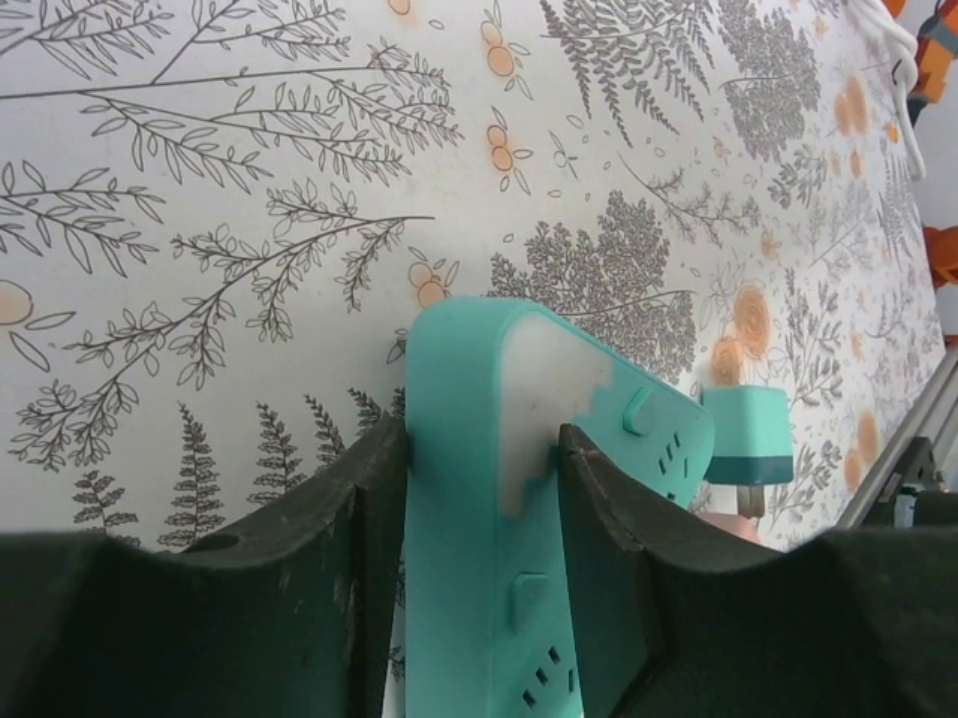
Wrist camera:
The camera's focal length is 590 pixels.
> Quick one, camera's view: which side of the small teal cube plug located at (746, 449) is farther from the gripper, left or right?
right
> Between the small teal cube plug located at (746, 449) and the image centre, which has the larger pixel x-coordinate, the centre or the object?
the object
